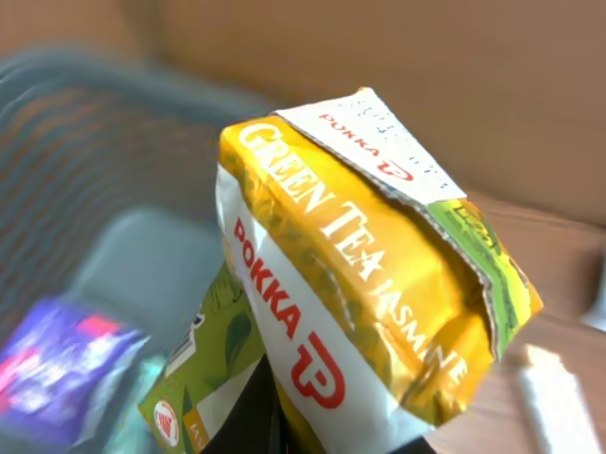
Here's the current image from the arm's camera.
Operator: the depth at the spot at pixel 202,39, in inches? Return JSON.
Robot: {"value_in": 25}
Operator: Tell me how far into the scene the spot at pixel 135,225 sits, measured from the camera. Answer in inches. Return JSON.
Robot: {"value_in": 23}
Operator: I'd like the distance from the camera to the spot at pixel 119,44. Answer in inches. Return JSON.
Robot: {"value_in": 27}
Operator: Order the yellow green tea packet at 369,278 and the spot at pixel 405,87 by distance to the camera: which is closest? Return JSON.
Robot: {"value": "yellow green tea packet at 369,278"}
